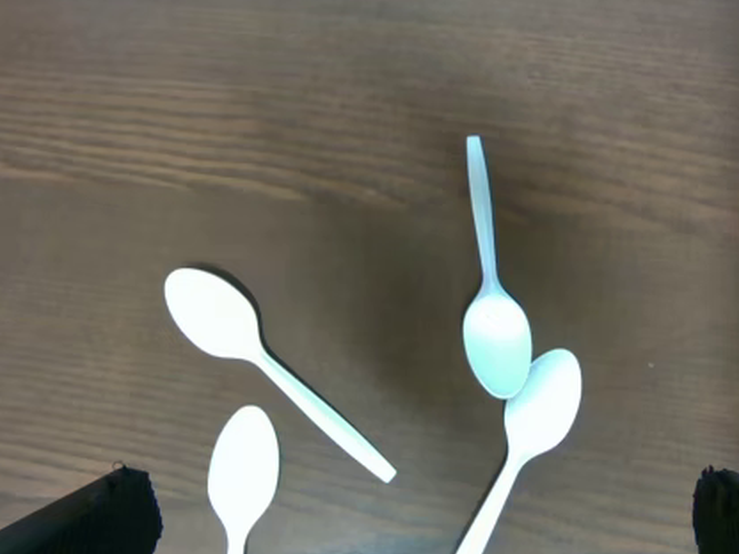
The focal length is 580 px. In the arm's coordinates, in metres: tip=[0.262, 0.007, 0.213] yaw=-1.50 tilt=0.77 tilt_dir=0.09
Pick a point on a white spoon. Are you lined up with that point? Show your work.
White spoon: at (494, 325)
Where the gripper would land if it went straight down: (419, 490)
Gap right in the picture ~ 0.040 m
Gap up in the picture ~ 0.087 m
Picture right, in the arm's axes = (cos(yaw), sin(yaw)) = (cos(-1.50), sin(-1.50)) = (0.071, -0.997)
Picture up, in the arm's axes = (-sin(yaw), cos(yaw)) = (0.997, 0.071)
Move = gap right * picture right + gap up * picture up = 0.040 * (0.071, -0.997) + 0.087 * (0.997, 0.071) = (0.090, -0.034) m
New position = tip + move = (0.262, 0.007) + (0.090, -0.034) = (0.352, -0.027) m
Length of the move = sqrt(0.090**2 + (-0.034)**2) = 0.096 m
Lined up (within 0.02 m)? 0.096 >= 0.02, so no
